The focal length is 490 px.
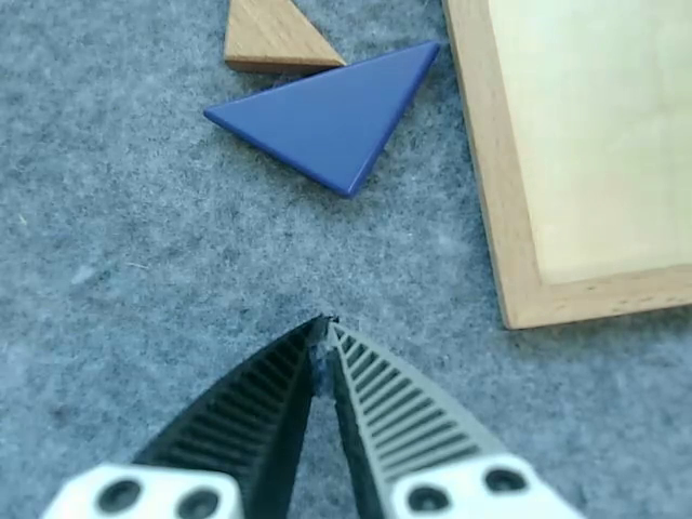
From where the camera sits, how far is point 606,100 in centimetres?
12.6

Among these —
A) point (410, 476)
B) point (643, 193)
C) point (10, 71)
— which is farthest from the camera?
point (10, 71)

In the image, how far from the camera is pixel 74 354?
140mm

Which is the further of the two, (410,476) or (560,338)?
(560,338)

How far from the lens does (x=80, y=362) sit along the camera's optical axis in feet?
0.459

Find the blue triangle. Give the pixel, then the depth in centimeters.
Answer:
(330, 114), 12.7 centimeters

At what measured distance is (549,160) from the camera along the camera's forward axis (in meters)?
0.126

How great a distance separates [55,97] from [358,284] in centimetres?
10.6

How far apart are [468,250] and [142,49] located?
11.1 cm

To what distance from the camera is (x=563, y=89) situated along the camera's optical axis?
0.416 feet

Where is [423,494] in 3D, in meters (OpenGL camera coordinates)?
(0.012, -0.036, -0.074)

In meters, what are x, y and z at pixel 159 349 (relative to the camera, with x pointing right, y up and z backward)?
(-0.052, -0.025, -0.138)

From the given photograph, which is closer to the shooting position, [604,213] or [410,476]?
[410,476]

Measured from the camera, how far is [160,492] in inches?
2.86

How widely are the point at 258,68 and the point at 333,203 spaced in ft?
0.141

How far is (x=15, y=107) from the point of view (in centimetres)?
14.7

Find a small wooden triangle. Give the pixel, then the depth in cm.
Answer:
[276,32], 13.2 cm

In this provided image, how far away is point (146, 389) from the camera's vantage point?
13.8 cm
